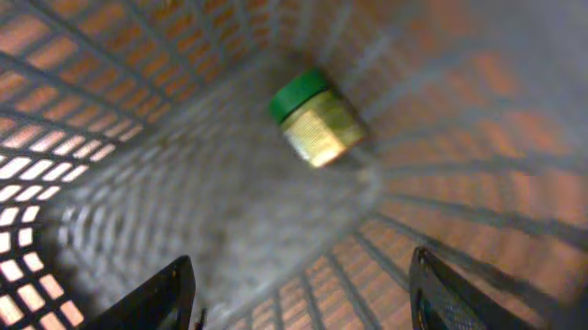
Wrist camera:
in gripper-cam coordinates, is the ridged green screw lid at column 309, row 82 an up move or a down move? Answer: up
What's the approach distance from the fingertips to the ridged green screw lid at column 309, row 82? Use cm. Leave out the unit. Answer: 21.7
How far is the grey plastic lattice basket at column 141, row 79 from the tool's pointing line, up or down, in the wrist camera image? Use cm. Leave out the unit. Count down as positive. Answer: -2.7
Should the jaws be shifted right to match up with the ridged green screw lid at column 309, row 82? Write 1 for yes and 0 for no. Answer: 1
With respect to the gripper, is the grey plastic lattice basket at column 141, row 79 located on the left or on the right? Answer: left
In gripper-forward terms, how far away is the grey plastic lattice basket at column 141, row 79 from the tips? Use cm. Leave out the unit. Answer: 19.0
